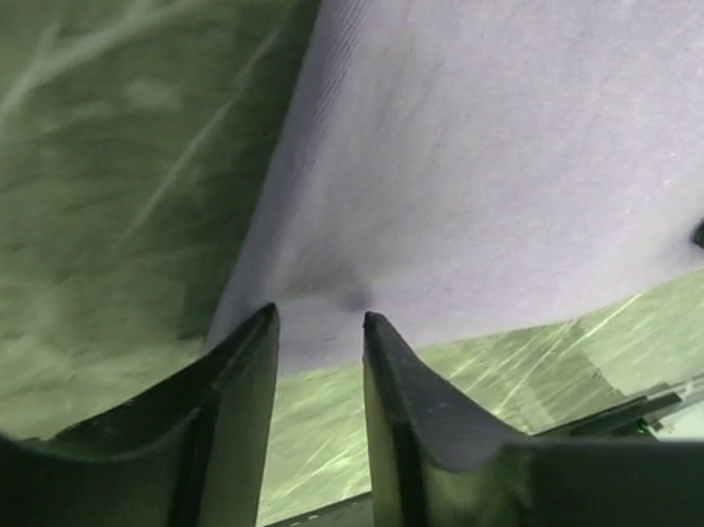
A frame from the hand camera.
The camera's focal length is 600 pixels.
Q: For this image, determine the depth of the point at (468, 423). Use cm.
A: 8.1
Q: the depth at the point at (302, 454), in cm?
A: 23.8
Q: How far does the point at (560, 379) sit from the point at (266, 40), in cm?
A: 29.8
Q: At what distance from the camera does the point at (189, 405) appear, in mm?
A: 86
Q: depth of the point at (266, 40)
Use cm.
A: 9.7
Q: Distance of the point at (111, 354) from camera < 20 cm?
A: yes
